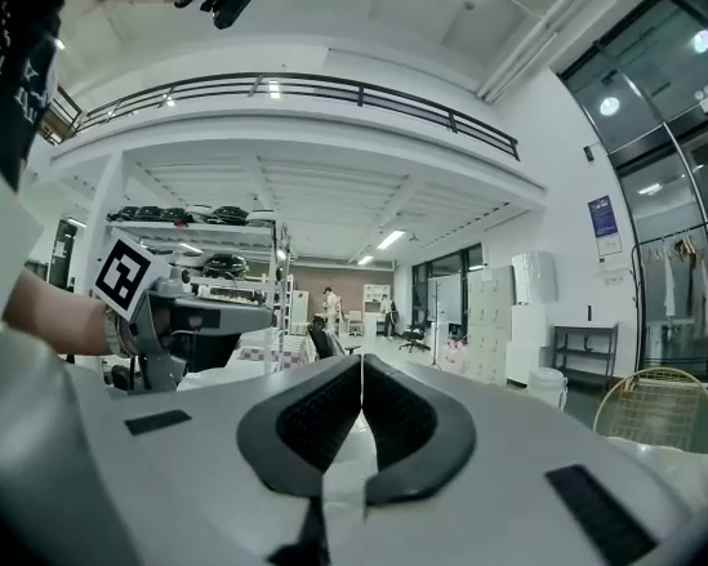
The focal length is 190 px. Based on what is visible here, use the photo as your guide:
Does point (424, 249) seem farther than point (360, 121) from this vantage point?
Yes

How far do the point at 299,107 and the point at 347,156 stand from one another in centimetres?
62.1

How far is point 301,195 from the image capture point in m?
2.71

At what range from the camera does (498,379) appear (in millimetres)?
2263

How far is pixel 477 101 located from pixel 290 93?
329.7 cm

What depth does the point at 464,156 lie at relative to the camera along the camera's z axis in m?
1.64

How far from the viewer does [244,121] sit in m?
1.28

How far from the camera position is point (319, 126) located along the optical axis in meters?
1.39

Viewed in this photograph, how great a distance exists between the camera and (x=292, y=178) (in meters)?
2.29

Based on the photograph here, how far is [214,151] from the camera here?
138.5 centimetres

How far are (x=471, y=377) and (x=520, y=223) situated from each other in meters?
2.59

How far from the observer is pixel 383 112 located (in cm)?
141.6

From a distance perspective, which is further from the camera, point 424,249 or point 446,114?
point 424,249

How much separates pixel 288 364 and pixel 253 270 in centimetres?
390.6

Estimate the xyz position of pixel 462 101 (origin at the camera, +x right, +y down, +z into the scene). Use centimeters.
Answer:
(182.0, -304.8, 219.7)

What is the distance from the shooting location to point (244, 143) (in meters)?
1.34

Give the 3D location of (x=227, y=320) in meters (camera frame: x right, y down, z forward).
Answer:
(-0.131, 0.041, 0.185)

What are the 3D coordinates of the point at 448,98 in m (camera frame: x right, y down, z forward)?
(1.500, -2.945, 2.136)

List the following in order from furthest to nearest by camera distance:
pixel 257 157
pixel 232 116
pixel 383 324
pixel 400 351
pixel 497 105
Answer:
1. pixel 383 324
2. pixel 400 351
3. pixel 497 105
4. pixel 257 157
5. pixel 232 116

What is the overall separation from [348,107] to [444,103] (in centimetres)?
199.4

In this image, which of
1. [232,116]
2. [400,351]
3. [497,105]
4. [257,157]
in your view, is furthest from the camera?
[400,351]

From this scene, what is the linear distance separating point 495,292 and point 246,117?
11.974 feet

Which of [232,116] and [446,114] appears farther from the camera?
[446,114]
